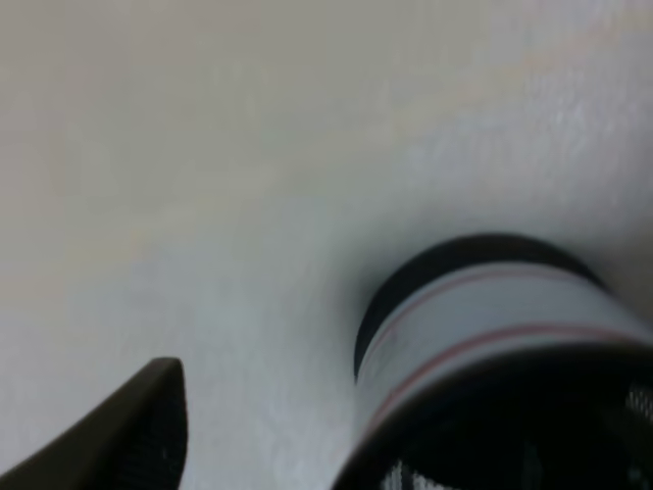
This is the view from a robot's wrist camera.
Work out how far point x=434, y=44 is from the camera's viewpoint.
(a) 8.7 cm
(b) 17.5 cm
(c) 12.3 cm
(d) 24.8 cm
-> b
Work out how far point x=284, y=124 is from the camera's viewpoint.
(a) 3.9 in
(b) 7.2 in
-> b
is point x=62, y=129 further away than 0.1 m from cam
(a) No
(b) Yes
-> b
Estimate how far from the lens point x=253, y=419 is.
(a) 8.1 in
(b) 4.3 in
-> a
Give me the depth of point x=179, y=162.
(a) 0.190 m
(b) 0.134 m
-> a
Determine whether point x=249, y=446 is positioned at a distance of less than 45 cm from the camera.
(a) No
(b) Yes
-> b
